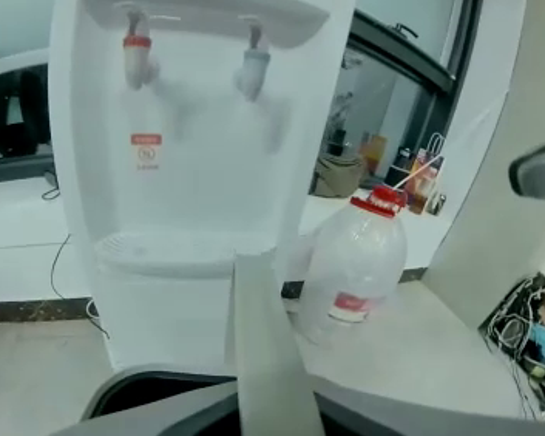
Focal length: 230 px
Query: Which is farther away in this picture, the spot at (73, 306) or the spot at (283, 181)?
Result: The spot at (73, 306).
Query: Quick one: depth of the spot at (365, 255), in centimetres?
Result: 54.0 centimetres.
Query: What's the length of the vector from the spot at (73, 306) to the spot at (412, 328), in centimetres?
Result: 126.6 centimetres.
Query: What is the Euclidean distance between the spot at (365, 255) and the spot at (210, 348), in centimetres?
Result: 41.1 centimetres.
